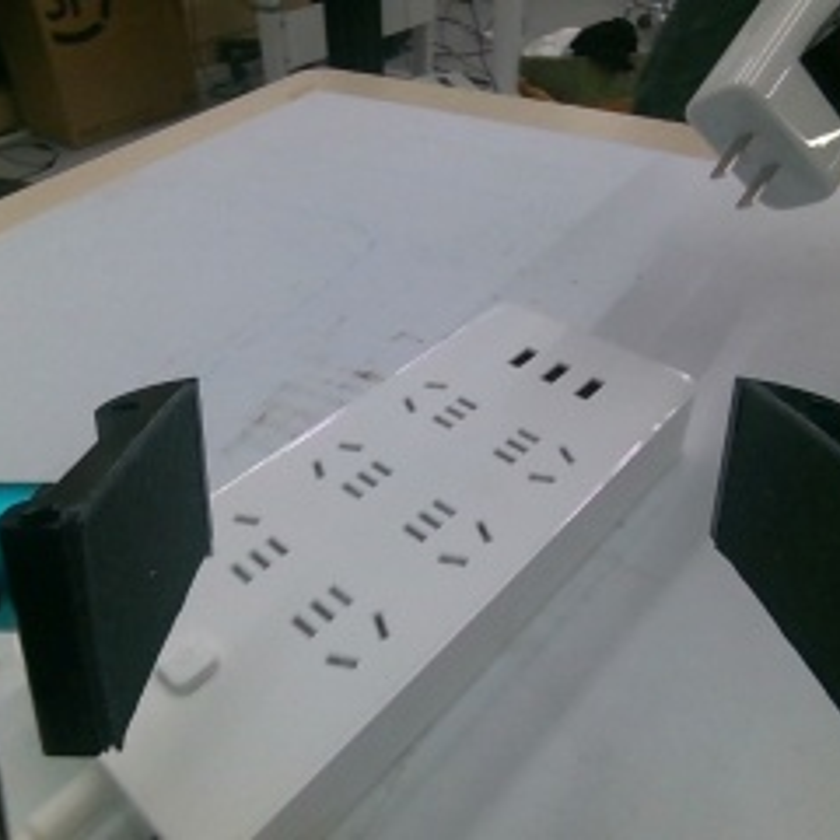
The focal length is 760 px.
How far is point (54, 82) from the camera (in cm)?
236.3
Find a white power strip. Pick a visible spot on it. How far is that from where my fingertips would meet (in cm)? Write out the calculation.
Where the fingertips would meet: at (460, 469), depth ~ 11.4 cm
White power strip: at (407, 530), depth ~ 21.6 cm
Forward = object depth - fingertip depth = 21.6 - 11.4 = 10.2 cm
Right of the fingertips ~ -0.6 cm
Down from the fingertips ~ 2.4 cm
Distance = sqrt(forward**2 + right**2 + down**2) = sqrt(10.2**2 + (-0.6)**2 + 2.4**2) = 10.5 cm
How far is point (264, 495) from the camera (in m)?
0.228
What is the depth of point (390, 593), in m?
0.199
